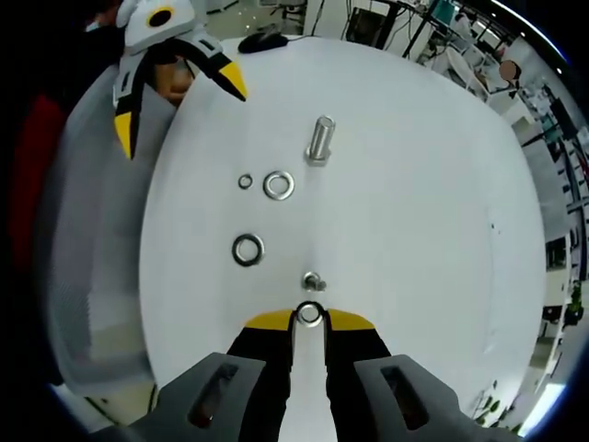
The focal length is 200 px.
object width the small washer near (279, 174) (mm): 36
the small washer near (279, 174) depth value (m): 0.228
